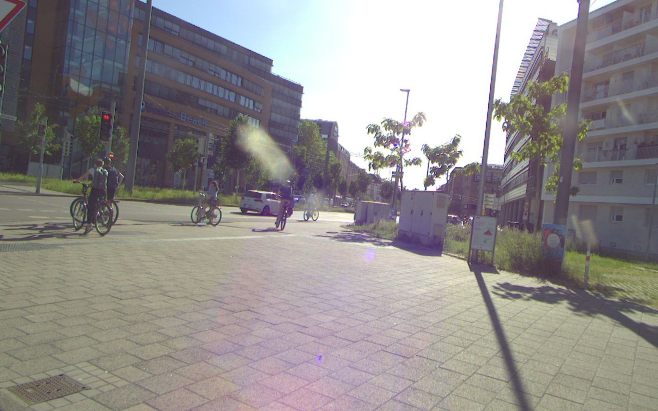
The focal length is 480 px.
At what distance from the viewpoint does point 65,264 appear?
7.61 m

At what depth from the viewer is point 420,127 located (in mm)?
24180

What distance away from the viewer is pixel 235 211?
1200 inches

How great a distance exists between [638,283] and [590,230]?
3375cm

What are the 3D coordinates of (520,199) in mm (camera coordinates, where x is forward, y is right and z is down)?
(60279, 25148, -711)

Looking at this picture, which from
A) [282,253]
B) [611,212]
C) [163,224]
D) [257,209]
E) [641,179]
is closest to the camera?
[282,253]

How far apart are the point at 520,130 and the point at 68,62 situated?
64.1 metres

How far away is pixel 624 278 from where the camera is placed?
41.5 feet

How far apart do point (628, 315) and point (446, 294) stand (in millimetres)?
2864

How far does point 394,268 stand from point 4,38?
7897 millimetres

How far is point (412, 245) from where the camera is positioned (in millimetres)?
16291

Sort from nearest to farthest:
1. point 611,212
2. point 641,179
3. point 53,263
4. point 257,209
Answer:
1. point 53,263
2. point 257,209
3. point 641,179
4. point 611,212

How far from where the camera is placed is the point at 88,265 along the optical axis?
7.69 metres

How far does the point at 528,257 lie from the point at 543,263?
0.44 m

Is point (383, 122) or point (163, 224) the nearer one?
point (163, 224)

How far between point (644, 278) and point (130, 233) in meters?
14.7

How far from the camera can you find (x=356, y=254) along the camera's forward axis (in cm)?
1225

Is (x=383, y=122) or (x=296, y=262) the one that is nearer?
(x=296, y=262)

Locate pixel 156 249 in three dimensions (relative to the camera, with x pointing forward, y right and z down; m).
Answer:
(10.11, -3.50, 0.86)

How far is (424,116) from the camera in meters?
23.5

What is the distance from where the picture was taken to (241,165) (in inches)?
1440

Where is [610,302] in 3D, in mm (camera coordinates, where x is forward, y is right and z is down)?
(8054, 5019, 1676)

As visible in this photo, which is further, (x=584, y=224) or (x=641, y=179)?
(x=584, y=224)
